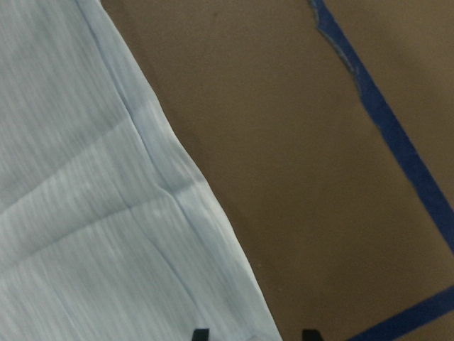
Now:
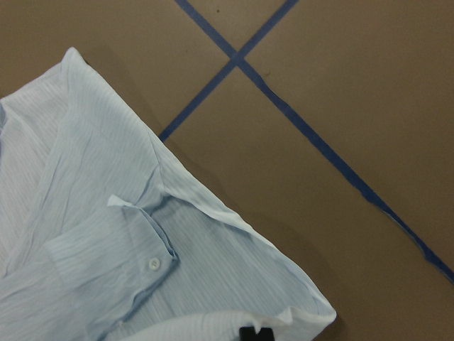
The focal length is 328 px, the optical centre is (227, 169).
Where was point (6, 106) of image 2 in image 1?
out of view
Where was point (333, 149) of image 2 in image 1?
out of view
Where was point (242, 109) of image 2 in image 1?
out of view
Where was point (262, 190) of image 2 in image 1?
out of view
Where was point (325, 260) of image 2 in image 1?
[160, 18]
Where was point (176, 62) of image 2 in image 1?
out of view
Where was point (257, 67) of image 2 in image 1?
out of view
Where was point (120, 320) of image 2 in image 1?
out of view
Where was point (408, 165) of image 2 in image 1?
out of view
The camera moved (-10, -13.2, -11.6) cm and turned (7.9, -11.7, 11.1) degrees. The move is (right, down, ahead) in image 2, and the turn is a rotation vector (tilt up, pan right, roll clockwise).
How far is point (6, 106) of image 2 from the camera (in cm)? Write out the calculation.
Same point in image 1: out of view, so can't triangulate
Depth ≈ 45.6 cm
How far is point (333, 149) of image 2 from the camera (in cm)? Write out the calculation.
Same point in image 1: out of view, so can't triangulate
Depth ≈ 30.8 cm
